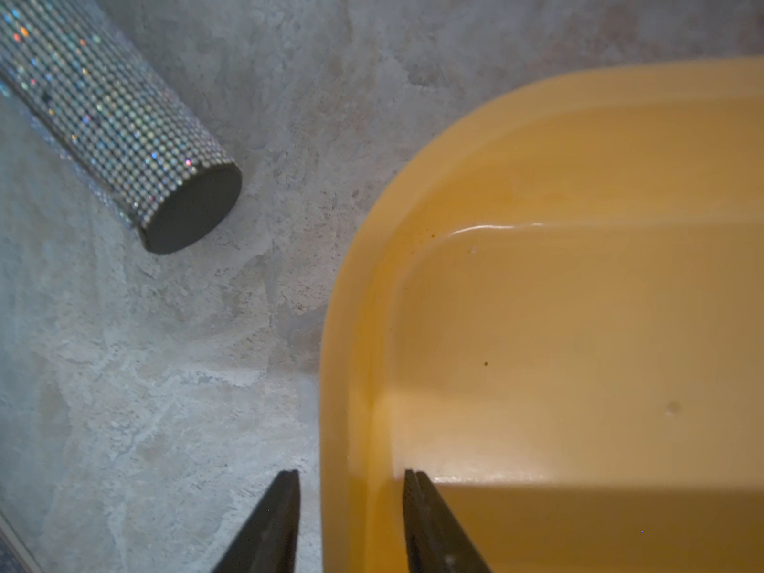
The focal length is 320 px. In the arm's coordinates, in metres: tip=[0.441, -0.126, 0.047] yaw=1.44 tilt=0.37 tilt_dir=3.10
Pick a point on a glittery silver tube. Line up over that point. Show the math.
Glittery silver tube: pixel (96, 109)
Spot straight below the gripper: (360, 425)
Offset right in the picture: about -0.068 m
Offset up in the picture: about 0.097 m
Picture right, in the arm's axes = (cos(yaw), sin(yaw)) = (cos(1.44), sin(1.44)) = (0.130, 0.991)
Picture up, in the arm's axes = (-sin(yaw), cos(yaw)) = (-0.991, 0.130)
Move = offset right * picture right + offset up * picture up = -0.068 * (0.130, 0.991) + 0.097 * (-0.991, 0.130) = (-0.105, -0.055) m
Goal = tip + move = (0.441, -0.126) + (-0.105, -0.055) = (0.336, -0.181) m
Distance to move = sqrt((-0.105)^2 + (-0.055)^2) = 0.119 m
Lined up already (within 0.02 m)? 0.119 >= 0.02, so no
